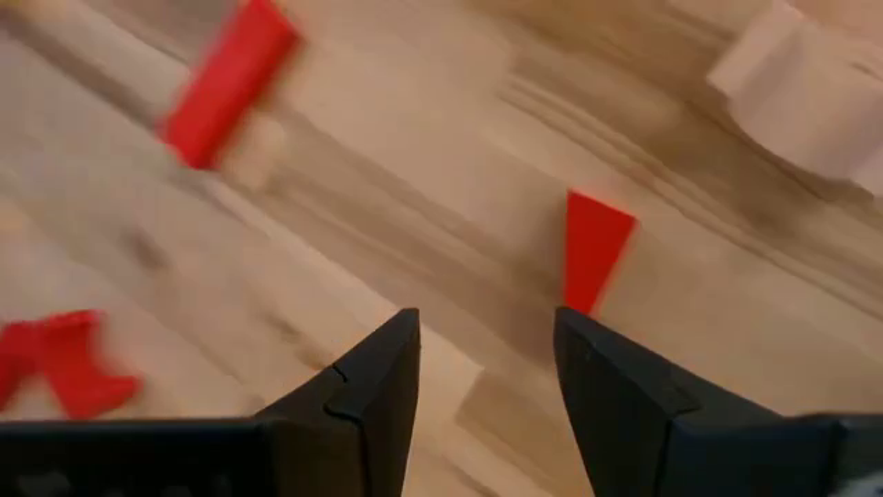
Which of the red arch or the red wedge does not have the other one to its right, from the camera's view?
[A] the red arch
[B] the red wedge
B
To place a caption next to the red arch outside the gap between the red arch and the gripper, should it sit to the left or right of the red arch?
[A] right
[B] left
B
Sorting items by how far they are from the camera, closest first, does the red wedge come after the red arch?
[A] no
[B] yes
A
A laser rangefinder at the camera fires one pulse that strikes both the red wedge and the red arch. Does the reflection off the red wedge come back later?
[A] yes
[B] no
B
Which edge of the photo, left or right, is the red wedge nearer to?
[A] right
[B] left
A
